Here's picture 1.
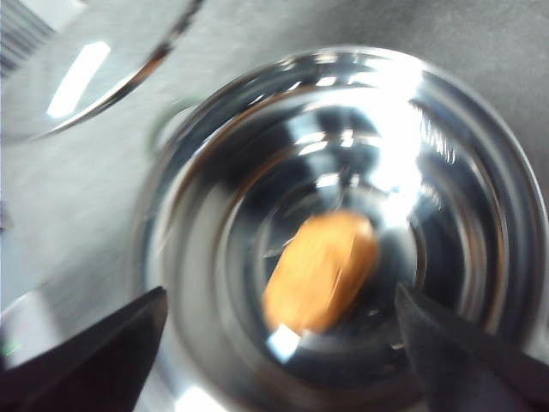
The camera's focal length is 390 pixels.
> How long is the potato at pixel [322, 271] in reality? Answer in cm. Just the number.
8.6
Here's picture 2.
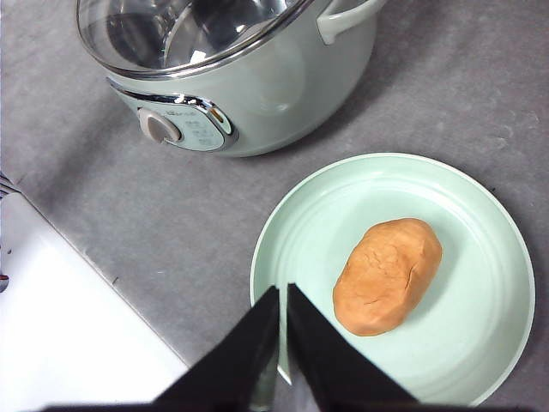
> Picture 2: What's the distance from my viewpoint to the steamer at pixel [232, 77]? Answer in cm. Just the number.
27.5
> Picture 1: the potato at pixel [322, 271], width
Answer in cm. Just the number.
5.7
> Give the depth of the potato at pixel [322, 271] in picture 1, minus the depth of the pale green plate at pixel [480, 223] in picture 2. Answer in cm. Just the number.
-4.8
